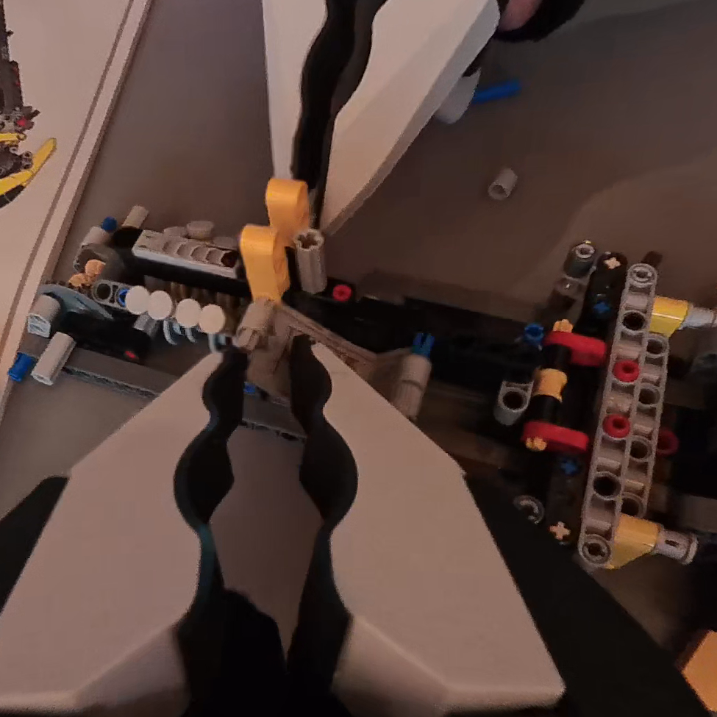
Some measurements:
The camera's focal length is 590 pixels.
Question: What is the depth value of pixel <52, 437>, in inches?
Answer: about 7.1 inches

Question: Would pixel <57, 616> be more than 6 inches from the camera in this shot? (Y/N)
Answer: N

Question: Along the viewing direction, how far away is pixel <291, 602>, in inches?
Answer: about 6.1 inches

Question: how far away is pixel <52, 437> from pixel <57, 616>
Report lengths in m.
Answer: about 0.131 meters

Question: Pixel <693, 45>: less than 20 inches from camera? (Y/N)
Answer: Y

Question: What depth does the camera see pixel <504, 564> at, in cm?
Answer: about 8.1 centimeters

